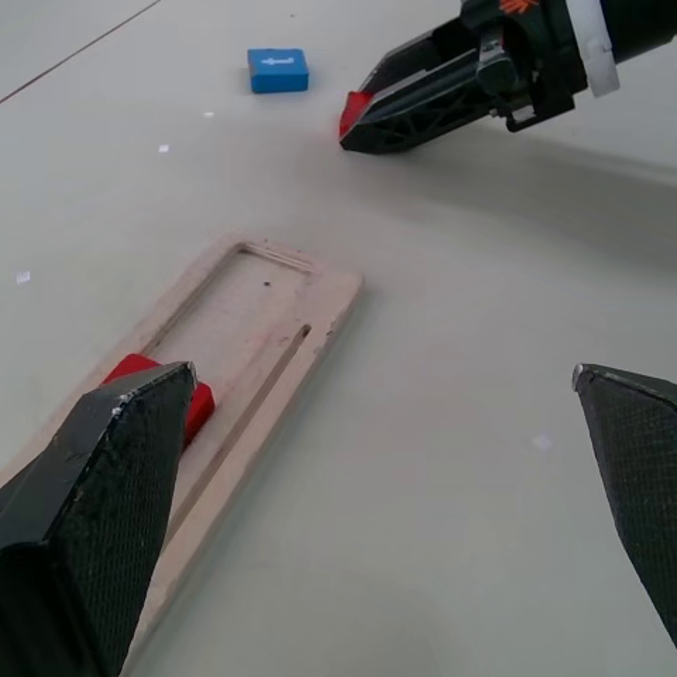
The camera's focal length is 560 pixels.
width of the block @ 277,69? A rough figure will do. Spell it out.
one inch
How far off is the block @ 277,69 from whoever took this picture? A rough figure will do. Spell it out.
eleven inches
